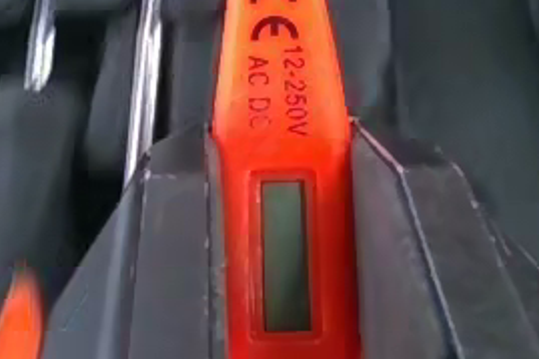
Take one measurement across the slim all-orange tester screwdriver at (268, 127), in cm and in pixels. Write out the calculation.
Real size ≈ 1.6 cm
Opposite edges: (211, 131), (351, 123)
Size in the image = sqrt((351 - 211)^2 + (131 - 123)^2) = 140 px
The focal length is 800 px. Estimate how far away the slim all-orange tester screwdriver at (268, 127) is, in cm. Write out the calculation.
Distance from the camera = focal length * real size / size in the image = 800 * 1.6 / 140 = 9.1 cm
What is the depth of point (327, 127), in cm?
9.2
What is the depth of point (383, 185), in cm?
7.9
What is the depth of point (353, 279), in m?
0.087
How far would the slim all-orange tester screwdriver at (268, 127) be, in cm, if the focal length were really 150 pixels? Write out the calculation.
Distance from the camera = focal length * real size / size in the image = 150 * 1.6 / 140 = 1.7 cm
